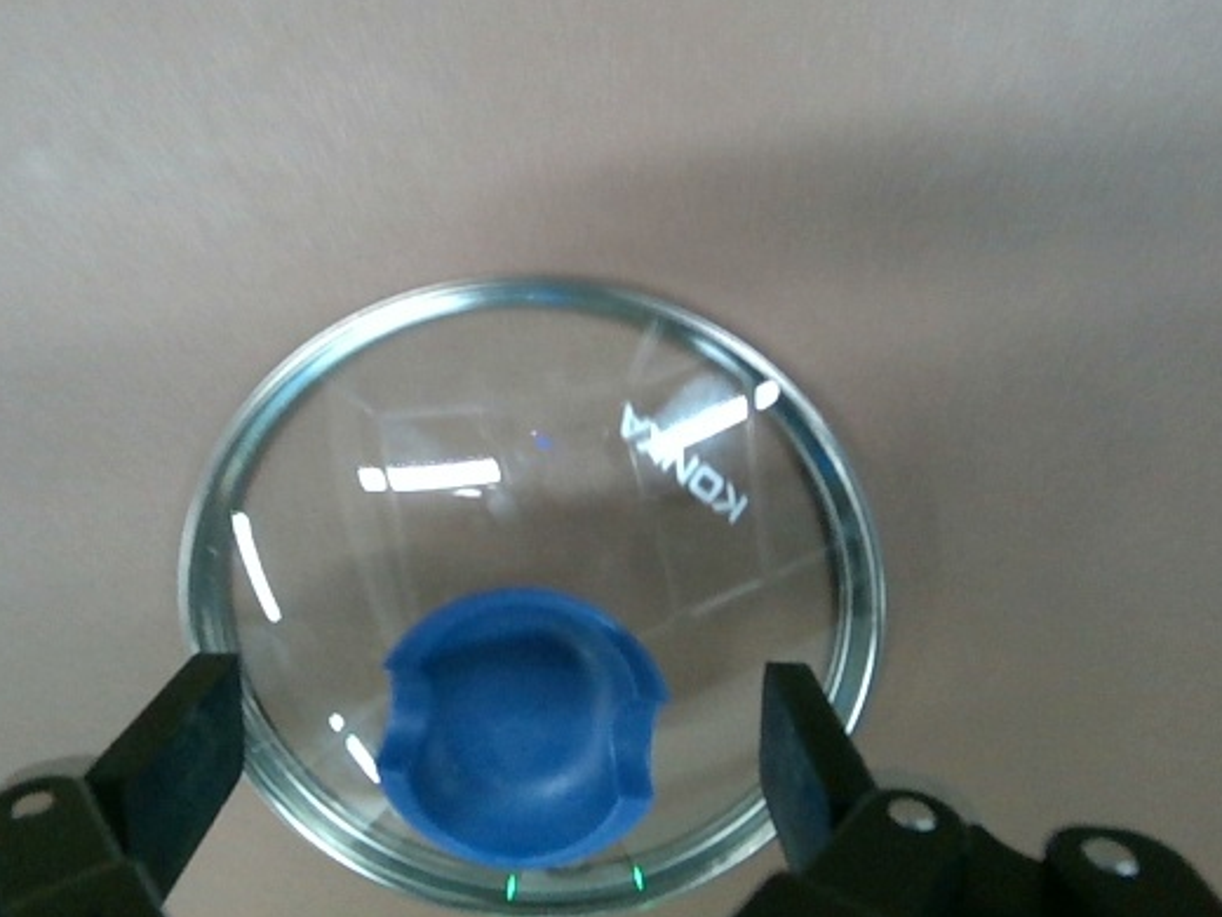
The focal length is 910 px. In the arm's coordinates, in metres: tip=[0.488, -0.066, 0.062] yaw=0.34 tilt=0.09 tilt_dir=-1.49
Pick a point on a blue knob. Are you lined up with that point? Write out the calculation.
Blue knob: pixel (518, 718)
Spot straight below the gripper: (507, 682)
Gap right in the picture ≈ 0.001 m
Gap up in the picture ≈ -0.008 m
Picture right, in the arm's axes = (cos(yaw), sin(yaw)) = (cos(0.34), sin(0.34)) = (0.943, 0.333)
Picture up, in the arm's axes = (-sin(yaw), cos(yaw)) = (-0.333, 0.943)
Move = gap right × picture right + gap up × picture up = 0.001 × (0.943, 0.333) + (-0.008) × (-0.333, 0.943) = (0.004, -0.007) m
New position = tip + move = (0.488, -0.066) + (0.004, -0.007) = (0.492, -0.073) m
Distance to move = √(0.004² + (-0.007)²) = 0.008 m
Lined up (within 0.02 m)? 0.008 < 0.02, so yes
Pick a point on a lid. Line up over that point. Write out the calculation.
Lid: pixel (532, 480)
Spot straight below the gripper: (507, 682)
Gap right in the picture ≈ 0.003 m
Gap up in the picture ≈ 0.026 m
Picture right, in the arm's axes = (cos(yaw), sin(yaw)) = (cos(0.34), sin(0.34)) = (0.943, 0.333)
Picture up, in the arm's axes = (-sin(yaw), cos(yaw)) = (-0.333, 0.943)
Move = gap right × picture right + gap up × picture up = 0.003 × (0.943, 0.333) + 0.026 × (-0.333, 0.943) = (-0.006, 0.026) m
New position = tip + move = (0.488, -0.066) + (-0.006, 0.026) = (0.482, -0.040) m
Distance to move = √((-0.006)² + 0.026²) = 0.027 m
Already lined up (within 0.02 m)? 0.027 ≥ 0.02, so no
